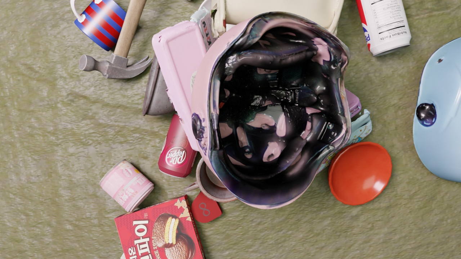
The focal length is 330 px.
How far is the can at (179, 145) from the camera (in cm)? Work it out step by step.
Edges: (178, 115), (160, 171)
Real size ≈ 10.7 cm
Apparent size = √((178 − 160)² + (171 − 115)²) = 59 px
Depth = focal length × real size / apparent size = 330 × 10.7 / 59 = 59.8 cm
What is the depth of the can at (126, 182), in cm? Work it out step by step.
Edges: (108, 170), (142, 201)
Real size ≈ 8.5 cm
Apparent size = √((142 − 108)² + (201 − 170)²) = 46 px
Depth = focal length × real size / apparent size = 330 × 8.5 / 46 = 61.0 cm
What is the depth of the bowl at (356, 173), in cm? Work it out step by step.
Edges: (328, 173), (391, 173)
Real size ≈ 11.5 cm
Apparent size = 391 − 328 = 63 px
Depth = focal length × real size / apparent size = 330 × 11.5 / 63 = 60.2 cm
